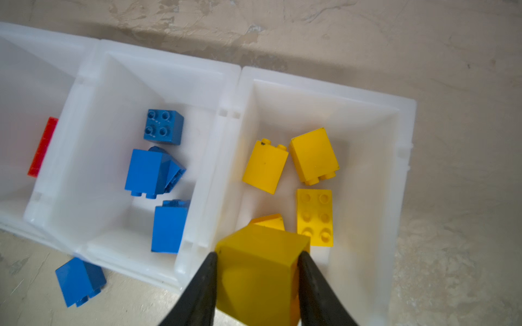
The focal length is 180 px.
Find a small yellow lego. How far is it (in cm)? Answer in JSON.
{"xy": [314, 199], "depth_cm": 17.1}
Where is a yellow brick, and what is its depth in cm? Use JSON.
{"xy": [267, 161], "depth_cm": 16.8}
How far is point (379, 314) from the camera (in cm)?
10.6
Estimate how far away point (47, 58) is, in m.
0.191
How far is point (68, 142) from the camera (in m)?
0.139
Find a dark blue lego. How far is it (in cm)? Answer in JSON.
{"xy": [80, 276], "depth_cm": 18.8}
